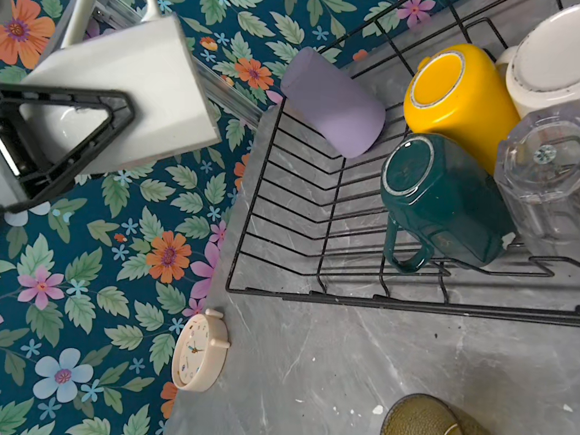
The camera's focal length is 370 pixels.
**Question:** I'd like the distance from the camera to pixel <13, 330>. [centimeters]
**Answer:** Around 66.5 centimeters

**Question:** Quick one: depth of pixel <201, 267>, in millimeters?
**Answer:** Around 875 millimeters

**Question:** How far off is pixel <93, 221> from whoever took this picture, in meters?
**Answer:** Around 0.758 meters

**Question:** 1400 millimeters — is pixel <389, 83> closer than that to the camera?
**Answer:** Yep

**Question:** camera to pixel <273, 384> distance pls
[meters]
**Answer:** Around 0.512 meters

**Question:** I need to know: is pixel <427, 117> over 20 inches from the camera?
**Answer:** Nope

